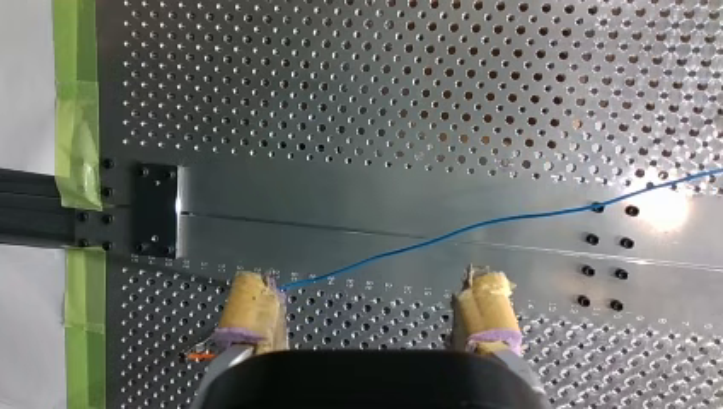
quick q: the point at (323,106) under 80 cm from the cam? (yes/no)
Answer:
Yes
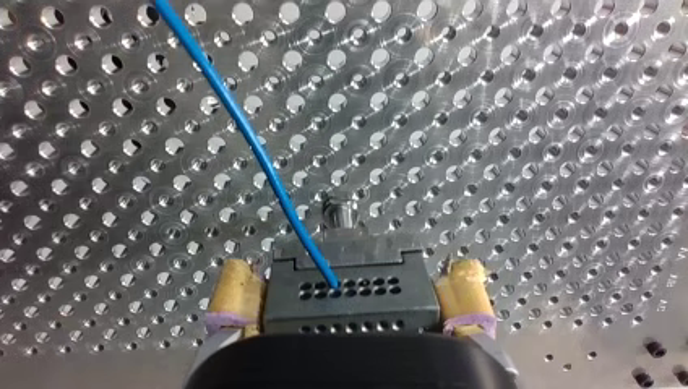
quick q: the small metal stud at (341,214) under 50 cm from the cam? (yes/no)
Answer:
Yes
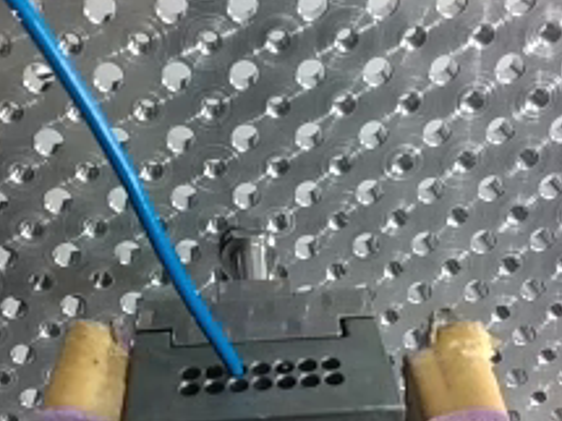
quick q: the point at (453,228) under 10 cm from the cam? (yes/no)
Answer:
No
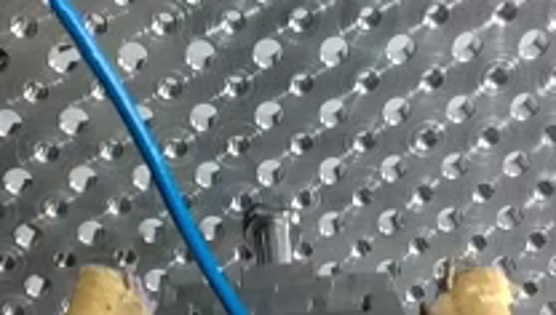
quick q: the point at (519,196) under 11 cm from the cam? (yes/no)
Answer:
No
